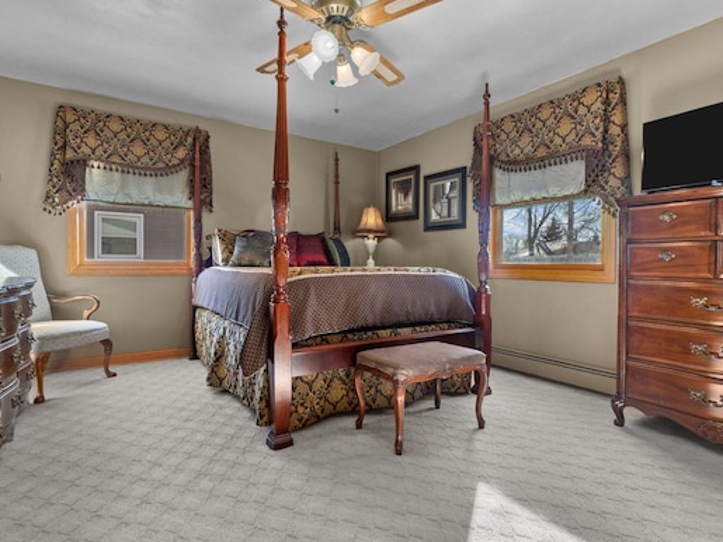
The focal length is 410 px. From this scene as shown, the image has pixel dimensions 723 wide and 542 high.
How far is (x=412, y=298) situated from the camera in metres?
2.73

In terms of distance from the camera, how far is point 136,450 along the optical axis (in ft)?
6.90

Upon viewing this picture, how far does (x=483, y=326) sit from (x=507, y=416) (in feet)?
2.30

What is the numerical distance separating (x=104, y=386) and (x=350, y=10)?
122 inches

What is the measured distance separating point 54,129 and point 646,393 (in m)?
4.80

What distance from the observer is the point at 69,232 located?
3.70 metres

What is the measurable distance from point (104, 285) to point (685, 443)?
14.7ft

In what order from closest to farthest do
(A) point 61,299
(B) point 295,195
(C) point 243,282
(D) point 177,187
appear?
1. (C) point 243,282
2. (A) point 61,299
3. (D) point 177,187
4. (B) point 295,195

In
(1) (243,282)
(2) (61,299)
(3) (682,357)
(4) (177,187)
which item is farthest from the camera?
(4) (177,187)

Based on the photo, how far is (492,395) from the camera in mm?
2995

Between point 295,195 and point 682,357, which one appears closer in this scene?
point 682,357

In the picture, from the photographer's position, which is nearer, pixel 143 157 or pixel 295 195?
pixel 143 157

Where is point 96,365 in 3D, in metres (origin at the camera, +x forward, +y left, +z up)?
(3.74, 2.38, -0.85)

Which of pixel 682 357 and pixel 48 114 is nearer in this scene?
pixel 682 357

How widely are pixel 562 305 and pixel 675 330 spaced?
4.01 ft

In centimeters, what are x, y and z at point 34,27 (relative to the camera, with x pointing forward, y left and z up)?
(273, 209, 156)

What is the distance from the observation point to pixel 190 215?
4.30m

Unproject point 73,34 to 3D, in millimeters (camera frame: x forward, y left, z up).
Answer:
(2798, 1886, 1549)

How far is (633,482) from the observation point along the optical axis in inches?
69.8

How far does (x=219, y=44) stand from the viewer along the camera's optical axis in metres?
2.89

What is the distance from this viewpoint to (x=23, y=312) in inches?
81.4

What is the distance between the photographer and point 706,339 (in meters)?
2.03

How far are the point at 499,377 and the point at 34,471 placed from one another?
3111 millimetres
